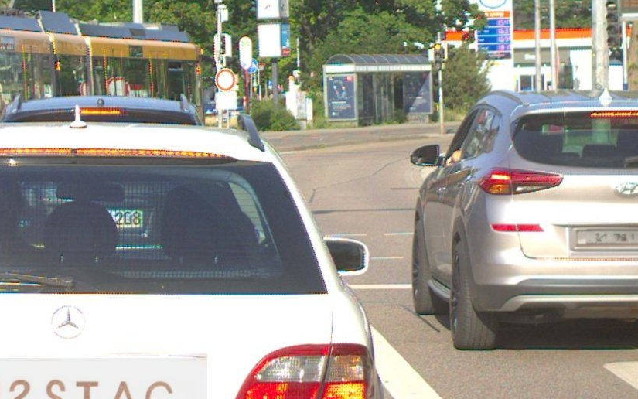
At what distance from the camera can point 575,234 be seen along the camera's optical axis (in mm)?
15894

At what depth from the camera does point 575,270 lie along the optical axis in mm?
15905

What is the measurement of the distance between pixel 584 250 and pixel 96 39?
1781 inches

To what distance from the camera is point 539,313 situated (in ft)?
54.0

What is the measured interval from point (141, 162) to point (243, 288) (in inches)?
18.4

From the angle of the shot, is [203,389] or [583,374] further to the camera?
[583,374]

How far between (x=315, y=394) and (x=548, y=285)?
911cm

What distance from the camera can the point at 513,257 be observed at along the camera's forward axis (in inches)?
628

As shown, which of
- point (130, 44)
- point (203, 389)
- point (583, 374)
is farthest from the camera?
point (130, 44)

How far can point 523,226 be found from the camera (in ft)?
52.9

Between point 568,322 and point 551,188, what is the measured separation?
3.22 feet

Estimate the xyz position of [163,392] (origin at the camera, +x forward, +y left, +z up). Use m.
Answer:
(6.94, 0.41, -0.50)

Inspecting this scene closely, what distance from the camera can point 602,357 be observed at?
1616 centimetres

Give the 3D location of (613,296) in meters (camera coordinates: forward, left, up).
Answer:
(15.89, -1.75, -0.57)

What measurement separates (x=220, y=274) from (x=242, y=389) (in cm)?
32

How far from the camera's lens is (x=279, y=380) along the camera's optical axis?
269 inches

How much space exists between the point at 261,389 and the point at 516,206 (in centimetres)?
931

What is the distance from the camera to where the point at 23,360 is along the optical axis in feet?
21.8

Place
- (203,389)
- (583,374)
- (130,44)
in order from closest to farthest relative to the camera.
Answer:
(203,389) → (583,374) → (130,44)

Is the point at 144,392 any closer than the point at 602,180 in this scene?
Yes

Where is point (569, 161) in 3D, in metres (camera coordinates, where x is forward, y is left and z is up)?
(15.94, -1.50, 0.22)

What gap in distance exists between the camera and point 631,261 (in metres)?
15.9
